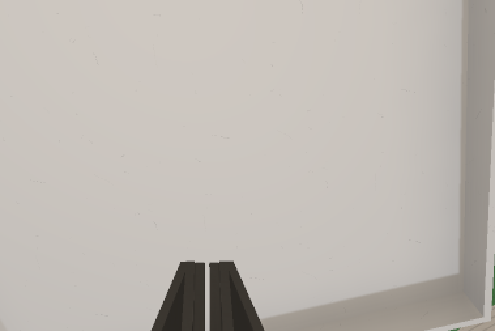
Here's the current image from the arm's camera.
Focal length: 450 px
the tray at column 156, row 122 left/right from fingers: 2.4 centimeters to the left
fingers to the tray forward along the gripper's axis: 11.8 centimeters
fingertip plane to point column 208, row 249: 12.1 centimeters
